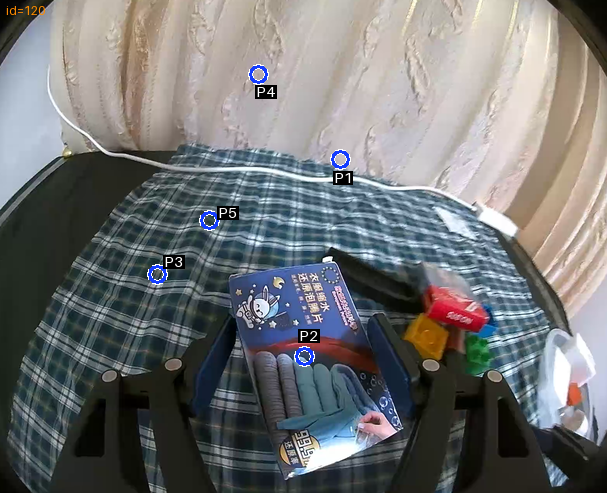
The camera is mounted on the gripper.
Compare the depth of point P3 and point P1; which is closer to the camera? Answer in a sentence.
Point P3 is in front.
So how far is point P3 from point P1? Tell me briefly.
Just about 14.0 inches.
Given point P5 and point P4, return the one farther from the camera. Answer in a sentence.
That's point P4.
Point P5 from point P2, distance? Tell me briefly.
Straight line: 7.5 inches.
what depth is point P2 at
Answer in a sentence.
The depth is 3.8 inches.
